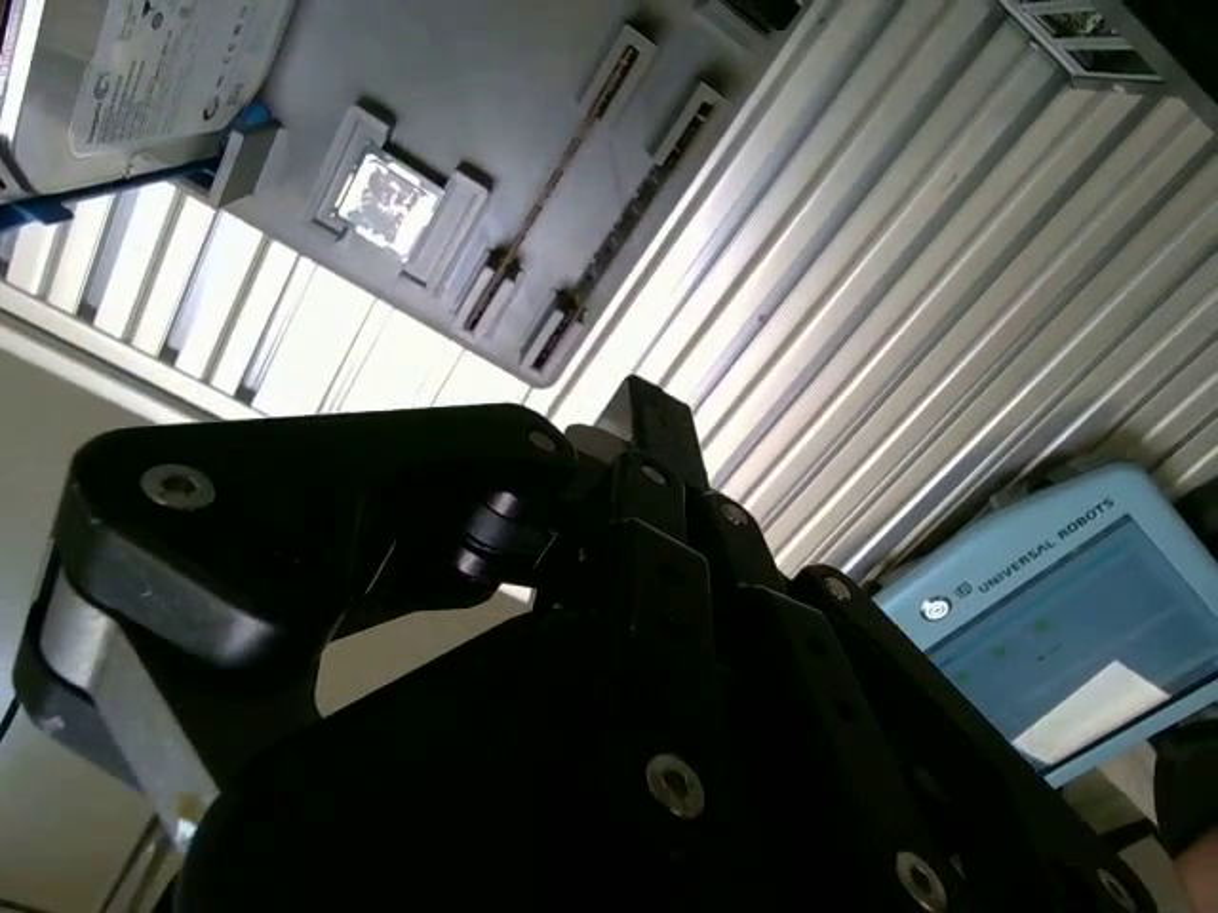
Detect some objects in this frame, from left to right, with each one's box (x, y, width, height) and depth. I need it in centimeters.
- gray plastic board: [232, 0, 550, 384]; 31.2 cm
- silver cpu chip: [335, 146, 107, 115]; 32.1 cm

